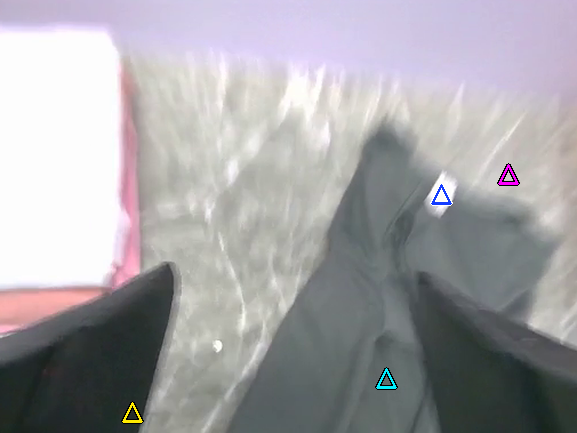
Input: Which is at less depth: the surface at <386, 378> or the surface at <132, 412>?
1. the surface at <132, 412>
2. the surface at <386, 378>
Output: 1
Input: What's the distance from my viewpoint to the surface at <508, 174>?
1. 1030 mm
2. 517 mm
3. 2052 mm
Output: 2
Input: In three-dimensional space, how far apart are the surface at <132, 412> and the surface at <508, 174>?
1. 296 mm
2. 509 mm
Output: 2
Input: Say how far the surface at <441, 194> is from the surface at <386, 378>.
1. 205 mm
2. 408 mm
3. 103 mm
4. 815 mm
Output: 1
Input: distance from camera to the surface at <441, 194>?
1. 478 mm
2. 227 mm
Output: 1
